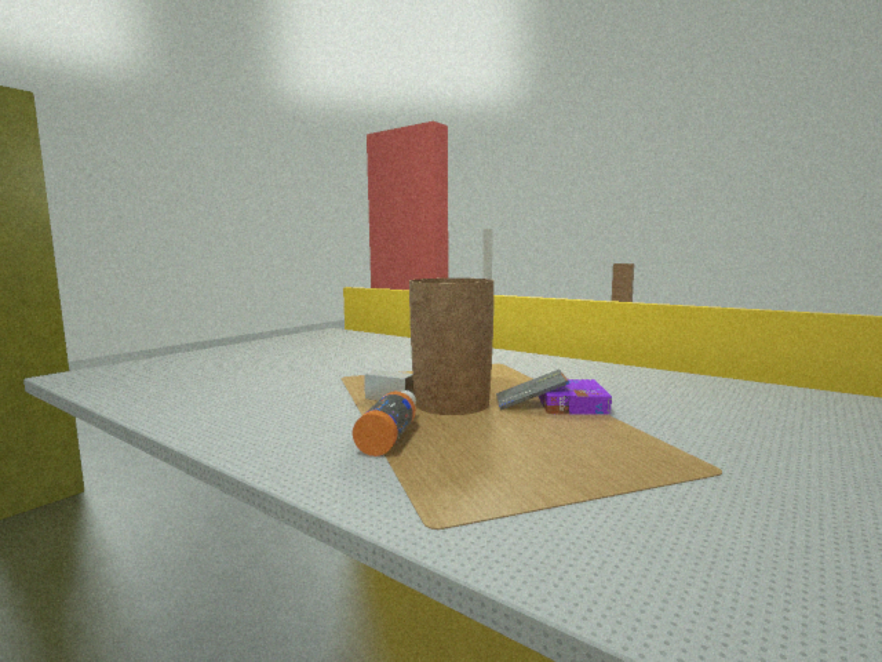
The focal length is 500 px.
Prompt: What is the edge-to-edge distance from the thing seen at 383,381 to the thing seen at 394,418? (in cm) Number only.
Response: 6.1

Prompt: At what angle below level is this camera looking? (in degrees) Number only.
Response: 9

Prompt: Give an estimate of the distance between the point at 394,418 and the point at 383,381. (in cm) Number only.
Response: 20.8

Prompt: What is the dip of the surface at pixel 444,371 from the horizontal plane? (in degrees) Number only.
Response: 88

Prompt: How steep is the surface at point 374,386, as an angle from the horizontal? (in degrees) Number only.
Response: 90

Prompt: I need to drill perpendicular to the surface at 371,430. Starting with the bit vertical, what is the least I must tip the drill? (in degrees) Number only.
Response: 90

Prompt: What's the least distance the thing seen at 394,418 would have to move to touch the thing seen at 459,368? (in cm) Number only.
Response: 2.8

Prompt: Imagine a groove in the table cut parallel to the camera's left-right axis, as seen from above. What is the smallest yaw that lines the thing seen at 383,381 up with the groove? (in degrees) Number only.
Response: 25

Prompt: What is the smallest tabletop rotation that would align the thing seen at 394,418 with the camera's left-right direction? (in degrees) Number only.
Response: 78

